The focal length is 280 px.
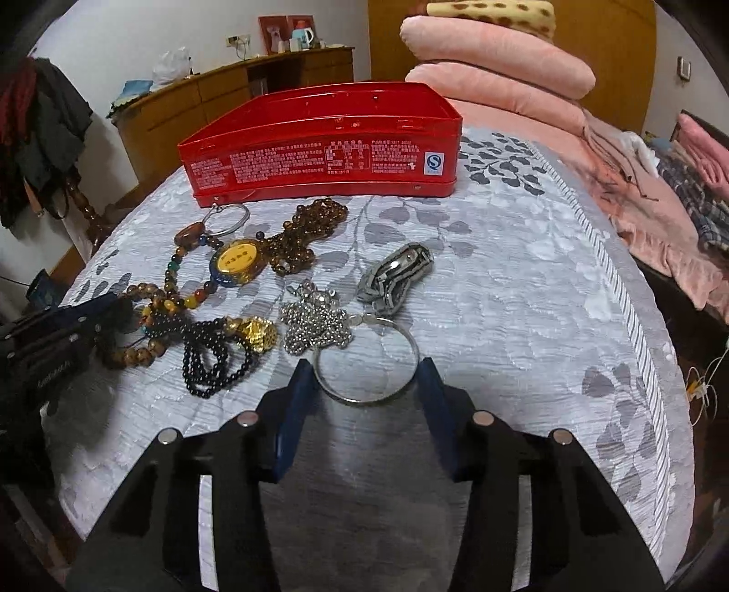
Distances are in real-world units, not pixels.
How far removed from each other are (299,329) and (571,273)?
18.2cm

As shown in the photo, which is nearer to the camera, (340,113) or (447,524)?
(447,524)

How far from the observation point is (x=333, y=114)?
34.8cm

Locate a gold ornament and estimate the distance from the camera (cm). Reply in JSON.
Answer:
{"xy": [258, 335], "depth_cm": 13.2}

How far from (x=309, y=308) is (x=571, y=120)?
97.6 centimetres

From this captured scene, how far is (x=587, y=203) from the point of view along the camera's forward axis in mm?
221

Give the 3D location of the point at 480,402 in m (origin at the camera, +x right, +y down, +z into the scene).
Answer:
(0.051, 0.046, 0.112)

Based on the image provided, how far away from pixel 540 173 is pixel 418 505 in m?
0.34

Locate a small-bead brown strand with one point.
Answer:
(315, 228)

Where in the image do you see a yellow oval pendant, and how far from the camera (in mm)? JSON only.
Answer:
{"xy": [239, 264], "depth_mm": 162}

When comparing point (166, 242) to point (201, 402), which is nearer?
point (201, 402)

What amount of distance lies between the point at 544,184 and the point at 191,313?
34.0 centimetres

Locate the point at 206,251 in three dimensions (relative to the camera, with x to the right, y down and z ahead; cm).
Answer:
(-12.0, -3.6, 18.6)

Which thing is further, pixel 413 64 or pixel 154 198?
pixel 413 64

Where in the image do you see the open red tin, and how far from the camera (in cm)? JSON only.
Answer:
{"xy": [319, 150], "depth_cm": 19.0}

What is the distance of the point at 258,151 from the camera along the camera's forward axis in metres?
0.19

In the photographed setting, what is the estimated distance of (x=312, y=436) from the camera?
10.7 centimetres

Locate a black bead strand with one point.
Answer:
[214, 360]

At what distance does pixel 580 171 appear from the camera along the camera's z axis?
0.51 metres

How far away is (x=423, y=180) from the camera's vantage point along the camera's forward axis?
205mm

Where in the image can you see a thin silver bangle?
(369, 360)

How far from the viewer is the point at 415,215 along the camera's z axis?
0.20 m

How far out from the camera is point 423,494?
3.48 inches
